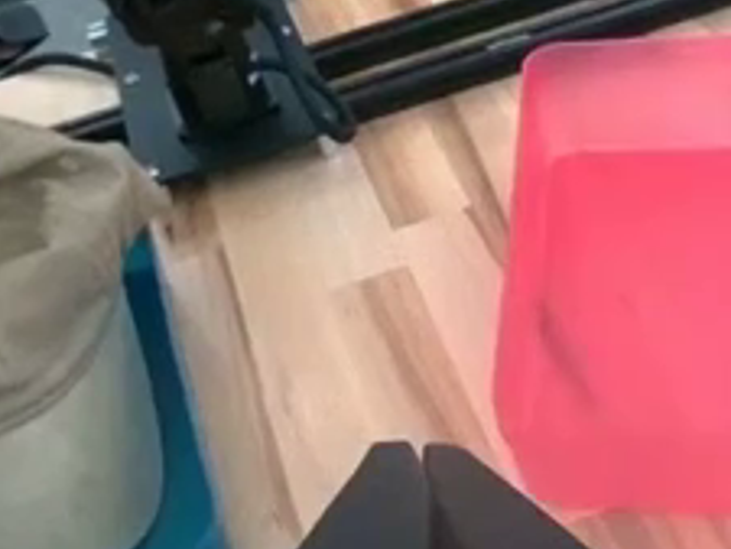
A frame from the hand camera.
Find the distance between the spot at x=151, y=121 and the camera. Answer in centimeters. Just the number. 66.3
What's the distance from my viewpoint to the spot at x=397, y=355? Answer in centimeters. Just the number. 52.8
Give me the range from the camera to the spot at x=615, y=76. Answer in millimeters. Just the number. 575
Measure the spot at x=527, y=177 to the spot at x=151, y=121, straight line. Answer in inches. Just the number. 10.2
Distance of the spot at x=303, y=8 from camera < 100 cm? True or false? True.
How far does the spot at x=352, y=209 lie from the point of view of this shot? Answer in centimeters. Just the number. 61.1
